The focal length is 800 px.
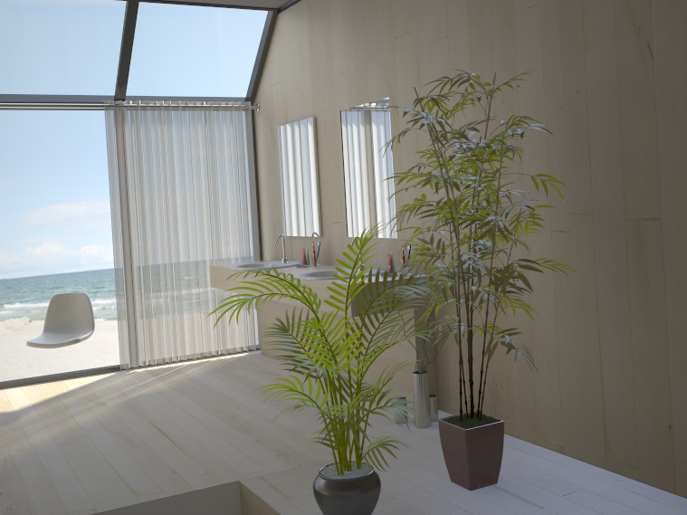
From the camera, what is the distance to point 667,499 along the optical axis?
314cm

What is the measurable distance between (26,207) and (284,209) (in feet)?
35.6

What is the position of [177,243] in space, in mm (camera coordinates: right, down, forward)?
(-1318, -111, 6420)

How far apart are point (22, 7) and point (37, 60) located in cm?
103

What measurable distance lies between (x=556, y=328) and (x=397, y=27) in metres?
2.06

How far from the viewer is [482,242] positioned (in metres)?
3.34

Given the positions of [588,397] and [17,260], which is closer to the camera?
[588,397]

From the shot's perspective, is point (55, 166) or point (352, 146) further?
point (55, 166)

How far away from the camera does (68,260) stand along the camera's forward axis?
15.9 metres

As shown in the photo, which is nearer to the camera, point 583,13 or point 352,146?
point 583,13

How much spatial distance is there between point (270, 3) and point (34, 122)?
36.1 feet

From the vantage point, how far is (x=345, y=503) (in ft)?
9.73

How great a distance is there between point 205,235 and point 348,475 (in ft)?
12.7

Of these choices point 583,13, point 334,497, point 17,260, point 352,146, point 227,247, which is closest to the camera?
point 334,497

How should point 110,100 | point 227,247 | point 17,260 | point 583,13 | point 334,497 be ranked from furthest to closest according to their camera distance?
point 17,260
point 227,247
point 110,100
point 583,13
point 334,497

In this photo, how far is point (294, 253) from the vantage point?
6.28 meters

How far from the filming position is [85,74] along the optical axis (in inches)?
622

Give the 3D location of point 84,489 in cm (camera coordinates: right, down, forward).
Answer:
(-116, 104, 370)

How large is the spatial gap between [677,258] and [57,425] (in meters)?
3.60

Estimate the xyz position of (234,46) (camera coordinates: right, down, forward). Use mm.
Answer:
(-2247, -4364, 16423)

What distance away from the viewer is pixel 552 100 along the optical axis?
3.58m

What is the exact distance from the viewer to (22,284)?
1560cm

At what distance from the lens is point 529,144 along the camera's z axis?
12.3ft
